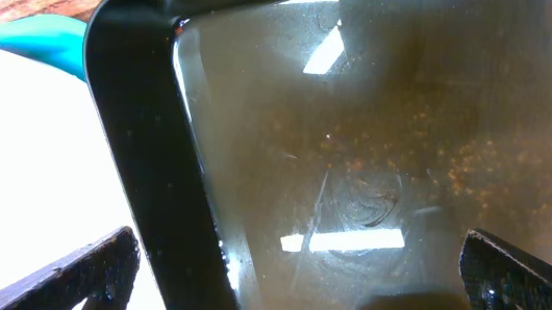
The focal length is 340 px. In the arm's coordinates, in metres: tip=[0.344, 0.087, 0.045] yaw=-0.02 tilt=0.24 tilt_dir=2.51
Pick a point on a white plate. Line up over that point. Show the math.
White plate: pixel (30, 164)
Where the gripper would land: (322, 167)
Error right in the image ≈ -0.155 m
Error up in the image ≈ -0.014 m
Image right, in the arm's axes = (cos(yaw), sin(yaw)) = (cos(-0.02), sin(-0.02)) = (1.000, -0.020)
Image up, in the arm's axes = (-sin(yaw), cos(yaw)) = (0.020, 1.000)
Move = error right * image right + error up * image up = -0.155 * (1.000, -0.020) + (-0.014) * (0.020, 1.000) = (-0.155, -0.011) m
New position = tip + move = (0.344, 0.087) + (-0.155, -0.011) = (0.189, 0.076) m
Length of the move = sqrt((-0.155)^2 + (-0.011)^2) = 0.155 m
Lined up to begin with (within 0.02 m)? 0.155 >= 0.02, so no
